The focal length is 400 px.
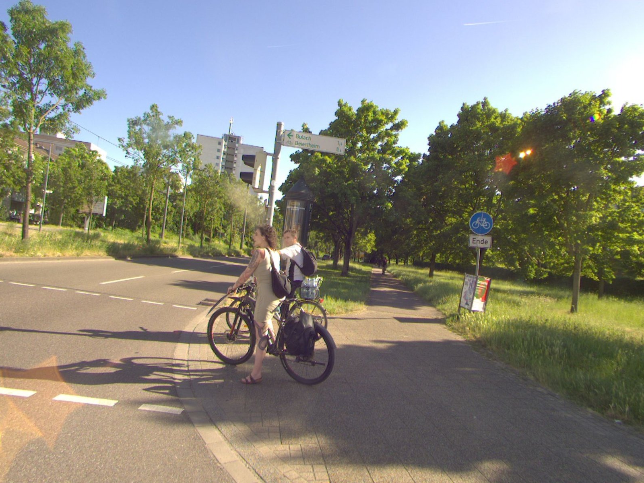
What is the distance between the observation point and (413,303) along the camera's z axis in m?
13.6

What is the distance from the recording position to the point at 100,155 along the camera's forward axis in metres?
76.1

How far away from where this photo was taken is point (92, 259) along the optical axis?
1660cm

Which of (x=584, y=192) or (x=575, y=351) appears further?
(x=584, y=192)

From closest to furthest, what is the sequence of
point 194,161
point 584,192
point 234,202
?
point 584,192 → point 194,161 → point 234,202

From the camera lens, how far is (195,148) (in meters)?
23.9

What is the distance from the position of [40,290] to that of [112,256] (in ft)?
34.2

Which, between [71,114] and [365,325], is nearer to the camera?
[365,325]

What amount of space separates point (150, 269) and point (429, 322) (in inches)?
474

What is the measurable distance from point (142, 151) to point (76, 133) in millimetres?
6120

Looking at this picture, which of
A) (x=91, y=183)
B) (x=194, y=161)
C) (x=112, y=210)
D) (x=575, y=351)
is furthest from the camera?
(x=112, y=210)

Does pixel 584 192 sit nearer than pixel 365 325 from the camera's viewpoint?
No

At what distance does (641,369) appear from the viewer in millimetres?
5915

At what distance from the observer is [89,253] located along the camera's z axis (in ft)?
56.3

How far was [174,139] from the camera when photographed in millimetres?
24878

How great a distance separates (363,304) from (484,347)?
4.62 metres

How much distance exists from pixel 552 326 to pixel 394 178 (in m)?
18.4

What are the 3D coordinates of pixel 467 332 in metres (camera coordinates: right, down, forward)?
(3.24, 1.94, 8.67)

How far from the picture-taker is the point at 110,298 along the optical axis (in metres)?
8.81

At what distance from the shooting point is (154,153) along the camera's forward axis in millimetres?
23312

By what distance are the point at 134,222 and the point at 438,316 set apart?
234 ft

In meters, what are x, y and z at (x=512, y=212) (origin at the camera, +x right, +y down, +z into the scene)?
(9.33, -1.35, 19.14)

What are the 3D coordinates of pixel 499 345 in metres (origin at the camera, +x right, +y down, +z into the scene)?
(3.42, 1.93, 7.49)
